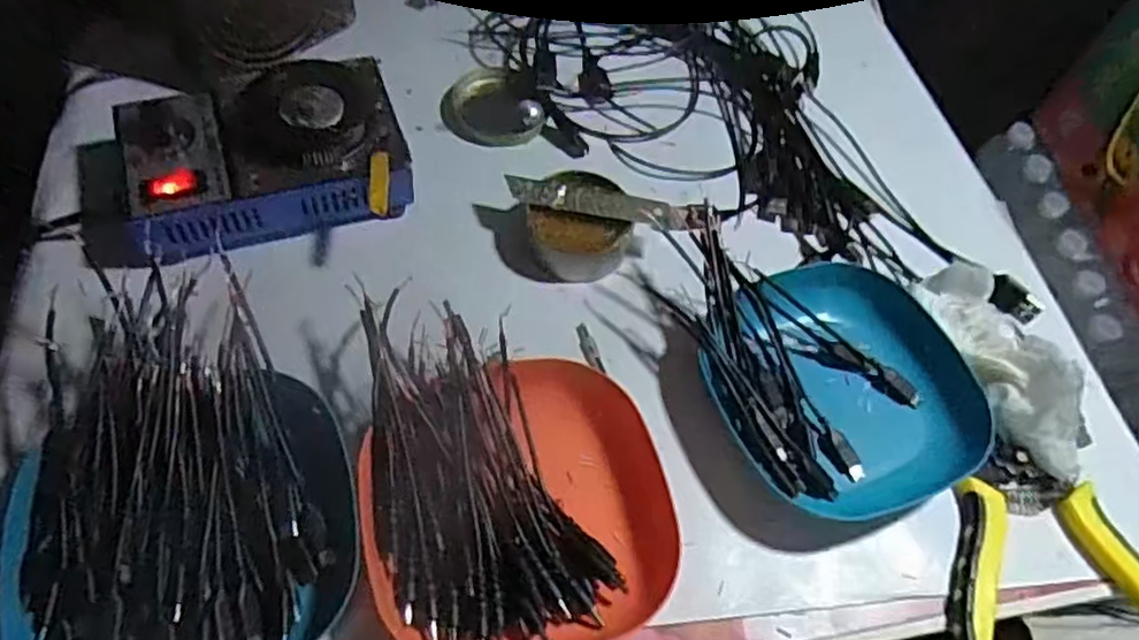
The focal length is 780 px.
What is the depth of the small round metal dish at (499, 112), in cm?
52.3
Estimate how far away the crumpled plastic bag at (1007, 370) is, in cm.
43.2
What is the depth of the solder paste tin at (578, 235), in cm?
46.1
